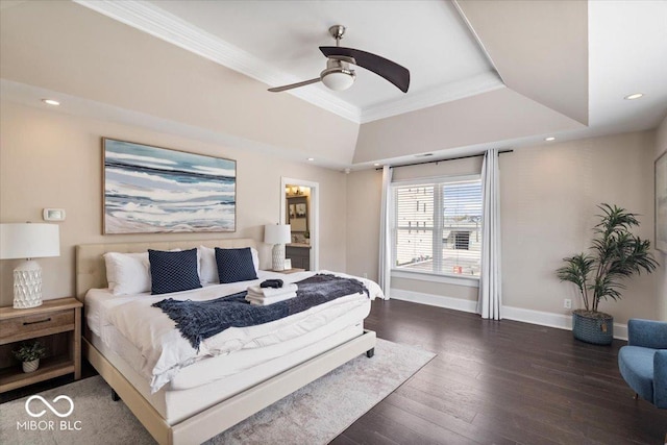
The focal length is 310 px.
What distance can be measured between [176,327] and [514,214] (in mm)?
4721

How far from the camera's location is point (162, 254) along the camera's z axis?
3188 millimetres

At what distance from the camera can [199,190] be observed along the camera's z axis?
410 cm

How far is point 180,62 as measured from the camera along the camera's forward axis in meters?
2.87

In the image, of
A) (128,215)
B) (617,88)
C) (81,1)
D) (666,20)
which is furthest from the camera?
(128,215)

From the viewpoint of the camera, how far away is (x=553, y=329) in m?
4.30

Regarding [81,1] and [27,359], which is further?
[27,359]

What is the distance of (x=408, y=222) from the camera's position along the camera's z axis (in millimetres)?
6043

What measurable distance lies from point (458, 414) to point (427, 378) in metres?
0.55

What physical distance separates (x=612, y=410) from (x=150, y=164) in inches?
195

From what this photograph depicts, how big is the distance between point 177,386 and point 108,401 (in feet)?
3.99

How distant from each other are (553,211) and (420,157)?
207 centimetres

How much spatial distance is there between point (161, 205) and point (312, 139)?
2.22 meters

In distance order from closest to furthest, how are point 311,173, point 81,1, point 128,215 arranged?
1. point 81,1
2. point 128,215
3. point 311,173

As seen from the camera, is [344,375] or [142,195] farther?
[142,195]

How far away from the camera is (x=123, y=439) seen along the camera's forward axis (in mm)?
2104

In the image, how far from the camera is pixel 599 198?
13.5 feet

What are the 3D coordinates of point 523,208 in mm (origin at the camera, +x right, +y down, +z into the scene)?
(2834, -202, 4660)

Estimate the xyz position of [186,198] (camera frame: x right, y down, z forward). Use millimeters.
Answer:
(-1869, -304, 3963)

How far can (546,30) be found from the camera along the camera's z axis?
2.23 metres

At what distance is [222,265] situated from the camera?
3.62 meters

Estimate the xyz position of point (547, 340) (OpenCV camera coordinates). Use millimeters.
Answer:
(2689, 1478, 3926)
